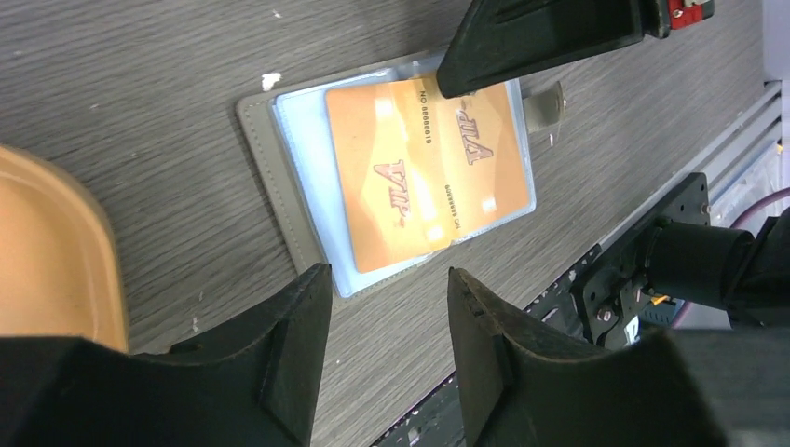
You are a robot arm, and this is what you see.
Measured against the claw, the orange card at (426,146) lies right.
Ignoring sideways offset, the orange card at (426,146) is ahead of the fingertips along the tool axis by 7.4 cm.
